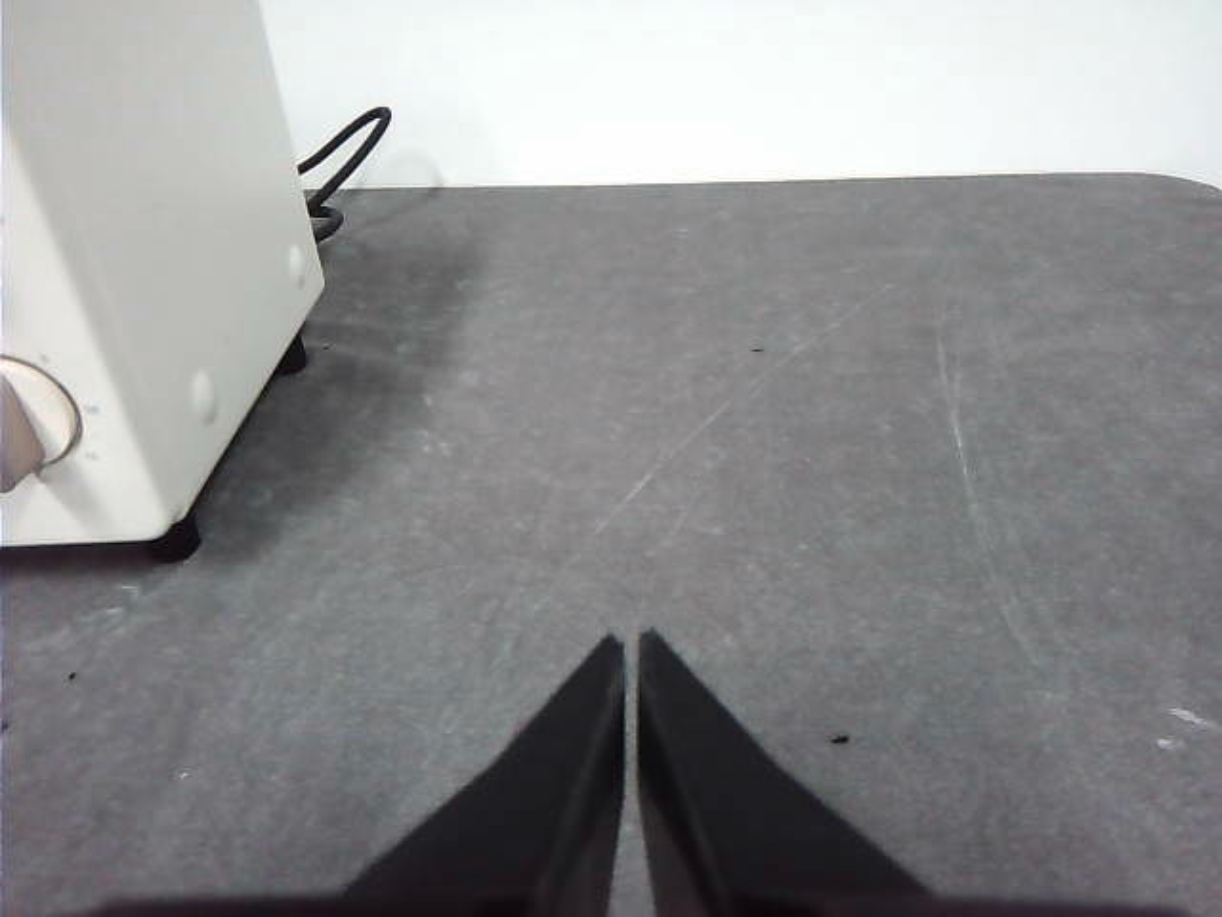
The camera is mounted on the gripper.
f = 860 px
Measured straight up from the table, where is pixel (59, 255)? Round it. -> 13 cm.
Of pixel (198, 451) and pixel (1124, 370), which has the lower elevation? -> Pixel (1124, 370).
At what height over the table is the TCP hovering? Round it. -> 12 cm.
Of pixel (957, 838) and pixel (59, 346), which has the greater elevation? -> Pixel (59, 346).
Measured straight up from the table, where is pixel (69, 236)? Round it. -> 13 cm.
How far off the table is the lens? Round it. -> 21 cm.
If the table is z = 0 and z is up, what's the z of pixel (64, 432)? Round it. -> 7 cm.
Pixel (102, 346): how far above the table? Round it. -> 10 cm.
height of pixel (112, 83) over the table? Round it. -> 16 cm.
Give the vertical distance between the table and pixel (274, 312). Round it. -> 5 cm.
